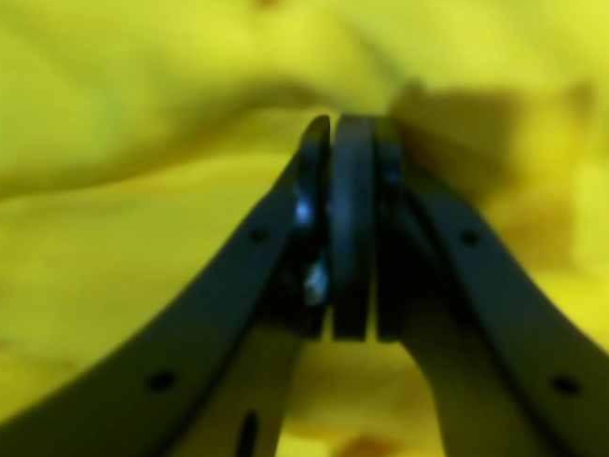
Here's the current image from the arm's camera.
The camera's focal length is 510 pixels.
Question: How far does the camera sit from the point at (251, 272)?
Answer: 78 millimetres

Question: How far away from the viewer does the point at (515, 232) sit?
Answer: 112 millimetres

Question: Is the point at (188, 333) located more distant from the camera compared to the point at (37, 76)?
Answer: no

